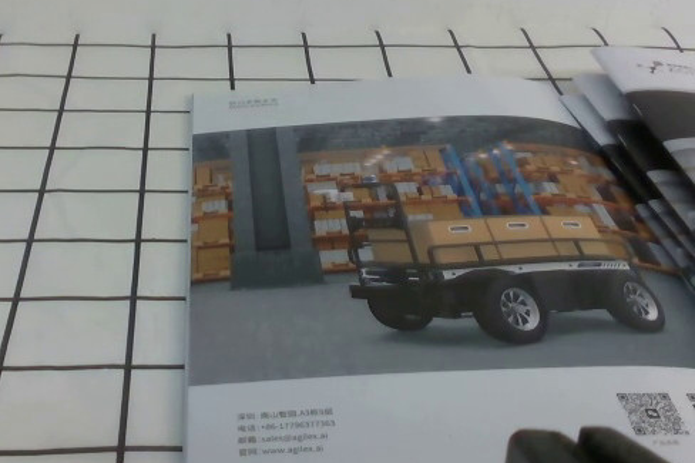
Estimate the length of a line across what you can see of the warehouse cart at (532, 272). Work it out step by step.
Physical size ≈ 12.1 cm
Edges: (348, 251), (646, 286)
Apparent size = √((646 − 348)² + (286 − 251)²) = 300 px
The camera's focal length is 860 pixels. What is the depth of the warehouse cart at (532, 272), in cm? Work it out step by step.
Depth = focal length × physical size / apparent size = 860 × 12.1 / 300 = 34.7 cm
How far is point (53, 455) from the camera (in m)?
0.299
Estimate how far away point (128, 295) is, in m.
0.363
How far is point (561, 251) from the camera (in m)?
0.367
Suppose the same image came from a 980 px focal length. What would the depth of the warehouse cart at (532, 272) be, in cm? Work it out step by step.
Depth = focal length × physical size / apparent size = 980 × 12.1 / 300 = 39.5 cm
